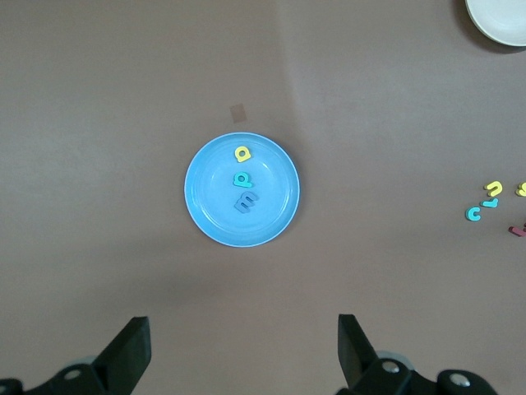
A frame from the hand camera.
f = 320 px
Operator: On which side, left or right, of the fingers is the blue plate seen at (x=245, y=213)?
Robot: Left
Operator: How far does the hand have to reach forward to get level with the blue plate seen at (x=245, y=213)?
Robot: 40.5 centimetres
